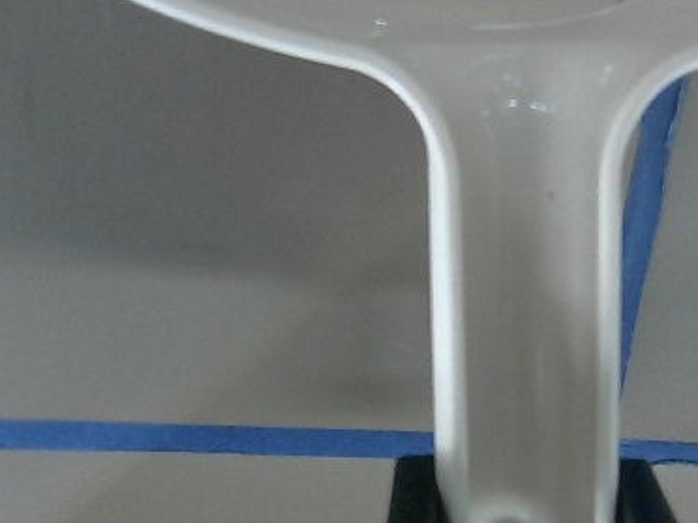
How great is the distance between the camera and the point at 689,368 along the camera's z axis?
23.5 cm

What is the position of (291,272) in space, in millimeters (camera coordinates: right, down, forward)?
(-15, 3, 229)

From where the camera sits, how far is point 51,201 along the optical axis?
0.224 m

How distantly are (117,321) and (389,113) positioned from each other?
0.293ft

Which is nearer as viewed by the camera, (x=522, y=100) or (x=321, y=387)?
(x=522, y=100)

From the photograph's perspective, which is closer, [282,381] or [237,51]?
[237,51]

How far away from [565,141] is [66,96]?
0.420 feet

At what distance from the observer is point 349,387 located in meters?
0.239

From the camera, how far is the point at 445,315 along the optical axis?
5.57 inches

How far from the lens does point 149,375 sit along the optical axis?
0.239 metres

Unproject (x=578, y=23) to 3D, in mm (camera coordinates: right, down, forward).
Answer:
(39, -41, 148)

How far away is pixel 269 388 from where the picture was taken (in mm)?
240

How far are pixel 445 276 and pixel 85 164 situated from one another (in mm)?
115

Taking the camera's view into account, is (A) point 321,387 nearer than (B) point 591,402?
No

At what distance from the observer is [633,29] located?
0.142 metres

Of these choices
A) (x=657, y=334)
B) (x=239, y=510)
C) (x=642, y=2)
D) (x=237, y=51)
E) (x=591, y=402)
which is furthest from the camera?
(x=239, y=510)

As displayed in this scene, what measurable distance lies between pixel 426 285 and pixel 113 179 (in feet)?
0.269

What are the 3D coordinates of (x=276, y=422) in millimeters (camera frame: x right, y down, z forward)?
(-20, 45, 243)

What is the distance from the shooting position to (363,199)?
0.728 feet

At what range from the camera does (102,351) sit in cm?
23.7

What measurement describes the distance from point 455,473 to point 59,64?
0.136 m

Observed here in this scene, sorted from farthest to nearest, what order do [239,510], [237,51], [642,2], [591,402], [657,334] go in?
[239,510], [657,334], [237,51], [642,2], [591,402]

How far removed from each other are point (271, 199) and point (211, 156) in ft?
0.057
